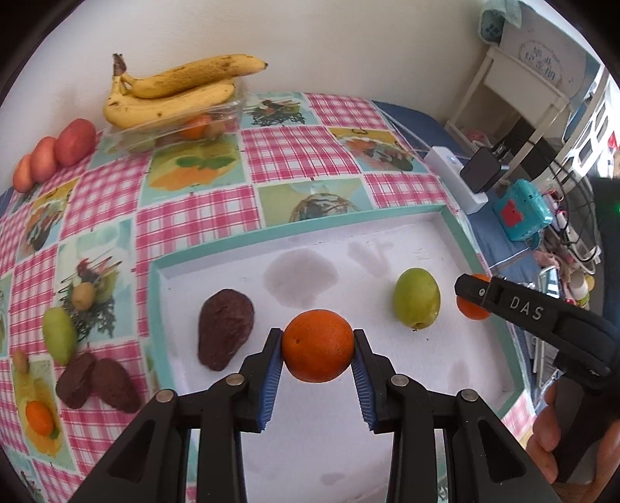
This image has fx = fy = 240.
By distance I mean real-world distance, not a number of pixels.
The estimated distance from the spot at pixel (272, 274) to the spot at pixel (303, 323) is 9 cm.
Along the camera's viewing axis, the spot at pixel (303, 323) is 10 cm out.
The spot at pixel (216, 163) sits 23 cm from the camera.
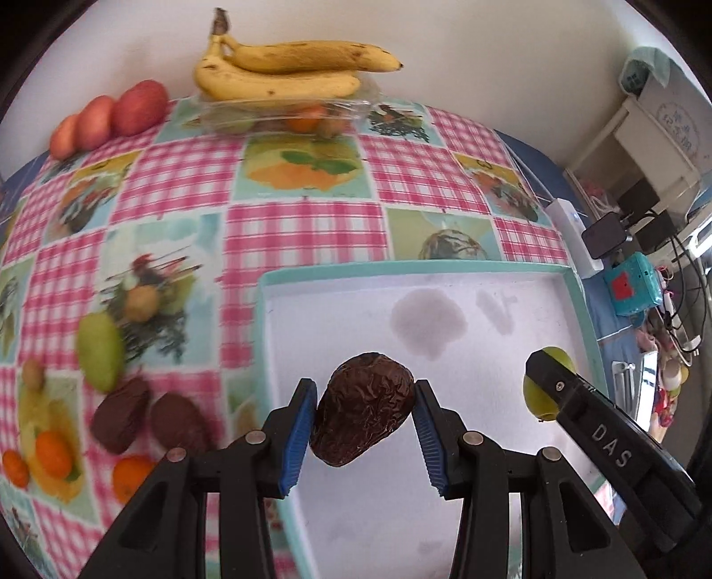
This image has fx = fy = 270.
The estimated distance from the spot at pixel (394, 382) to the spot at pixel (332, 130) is 25 cm.
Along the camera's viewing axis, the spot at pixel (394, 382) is 11 cm out.
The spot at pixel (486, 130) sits 34 cm from the camera.
